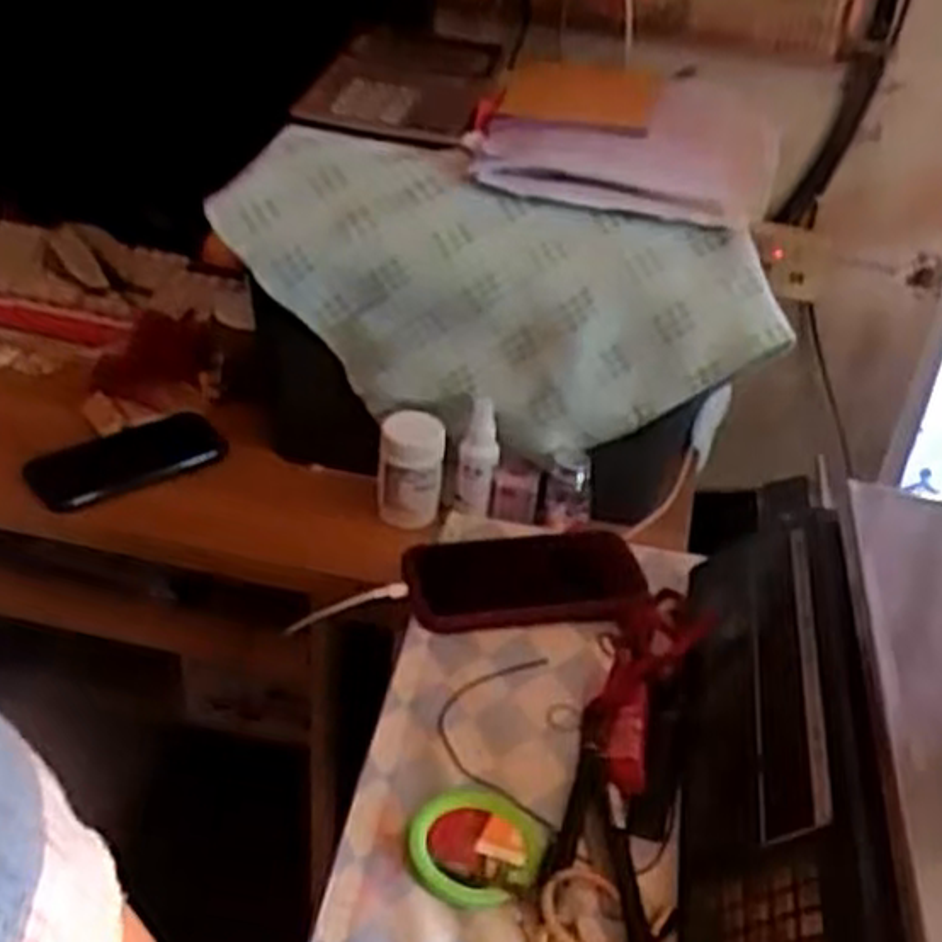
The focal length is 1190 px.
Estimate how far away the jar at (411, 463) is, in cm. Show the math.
Opposite edges: (414, 410), (407, 529)
Actual size ≈ 10.3 cm
Size in pixels = √((414 - 407)² + (529 - 410)²) = 119 px
Distance from the camera = focal length · actual size / size in pixels = 1190 · 10.3 / 119 = 103.0 cm
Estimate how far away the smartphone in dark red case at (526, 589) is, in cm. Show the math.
Opposite edges: (408, 591), (644, 572)
Actual size ≈ 15.7 cm
Size in pixels = √((644 - 408)² + (591 - 572)²) = 237 px
Distance from the camera = focal length · actual size / size in pixels = 1190 · 15.7 / 237 = 78.8 cm
